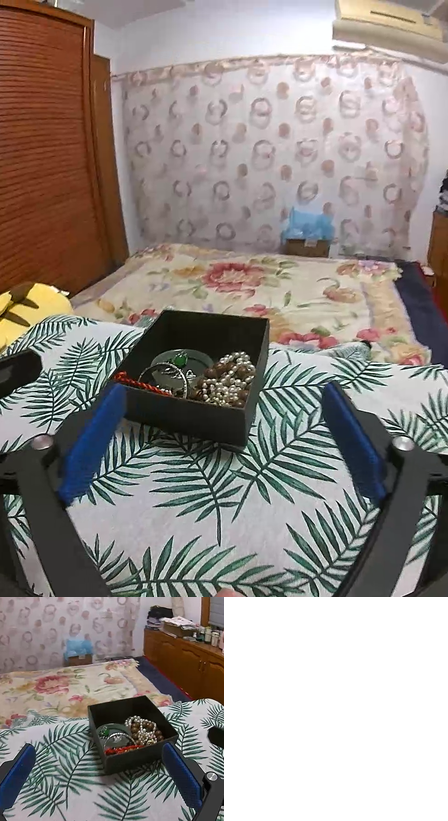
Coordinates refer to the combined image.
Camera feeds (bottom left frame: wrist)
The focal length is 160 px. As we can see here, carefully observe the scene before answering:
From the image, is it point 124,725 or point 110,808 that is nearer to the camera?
point 110,808

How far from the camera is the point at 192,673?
1443 millimetres

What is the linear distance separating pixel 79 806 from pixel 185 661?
65.87 inches

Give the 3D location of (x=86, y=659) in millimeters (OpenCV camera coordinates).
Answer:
(-302, -592, 1819)

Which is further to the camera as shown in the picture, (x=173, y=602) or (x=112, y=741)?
(x=173, y=602)

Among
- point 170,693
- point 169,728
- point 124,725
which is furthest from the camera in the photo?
point 170,693

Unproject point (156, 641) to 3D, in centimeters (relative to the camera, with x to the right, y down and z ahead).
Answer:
(60.8, -88.3, 190.5)

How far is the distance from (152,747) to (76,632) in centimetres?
198.1

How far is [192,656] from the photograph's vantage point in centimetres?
138.6

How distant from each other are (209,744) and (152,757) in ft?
0.484

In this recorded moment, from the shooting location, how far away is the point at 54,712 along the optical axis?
806 millimetres

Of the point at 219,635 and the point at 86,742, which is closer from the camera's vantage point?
the point at 86,742

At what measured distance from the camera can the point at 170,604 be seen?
1846 millimetres

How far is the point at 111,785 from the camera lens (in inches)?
9.07

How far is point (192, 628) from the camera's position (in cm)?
143.1

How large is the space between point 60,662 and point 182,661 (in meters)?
1.519

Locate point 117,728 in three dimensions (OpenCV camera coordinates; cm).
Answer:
(1.2, 3.9, 32.5)

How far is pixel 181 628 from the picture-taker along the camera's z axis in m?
1.444

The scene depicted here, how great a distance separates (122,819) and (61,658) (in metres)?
2.055

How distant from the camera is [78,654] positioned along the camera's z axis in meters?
1.843

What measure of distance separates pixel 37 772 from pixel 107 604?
2.077m

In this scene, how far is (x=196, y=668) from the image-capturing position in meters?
1.374

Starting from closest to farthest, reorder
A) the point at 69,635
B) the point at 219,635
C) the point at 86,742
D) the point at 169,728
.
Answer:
the point at 169,728 → the point at 86,742 → the point at 219,635 → the point at 69,635
